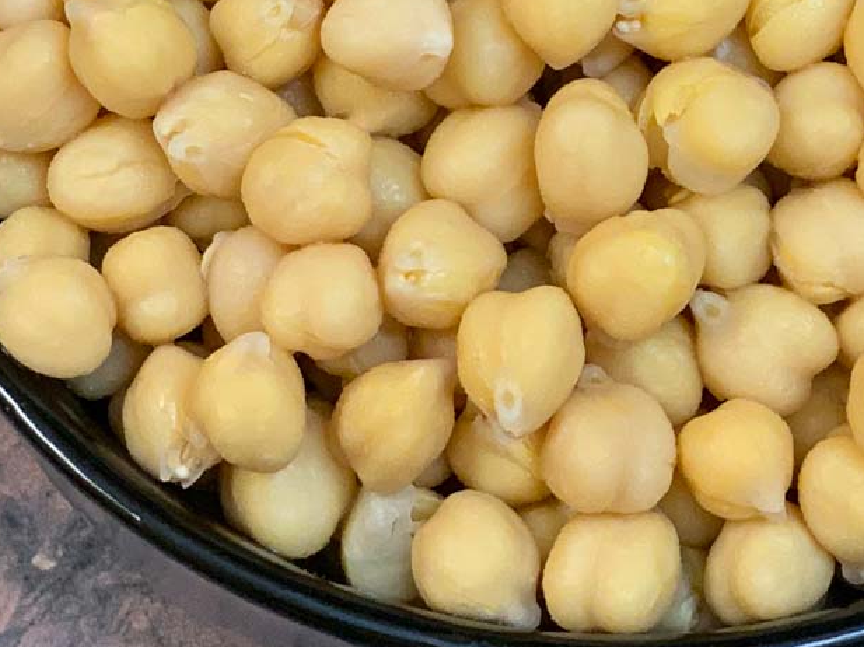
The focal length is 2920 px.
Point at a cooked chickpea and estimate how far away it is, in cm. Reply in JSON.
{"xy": [520, 355], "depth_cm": 28.8}
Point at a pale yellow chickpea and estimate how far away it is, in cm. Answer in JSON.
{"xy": [861, 506], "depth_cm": 29.1}
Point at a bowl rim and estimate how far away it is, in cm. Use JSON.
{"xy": [567, 646], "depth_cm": 28.1}
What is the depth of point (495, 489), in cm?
29.9
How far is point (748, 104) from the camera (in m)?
0.301
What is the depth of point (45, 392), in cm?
29.6
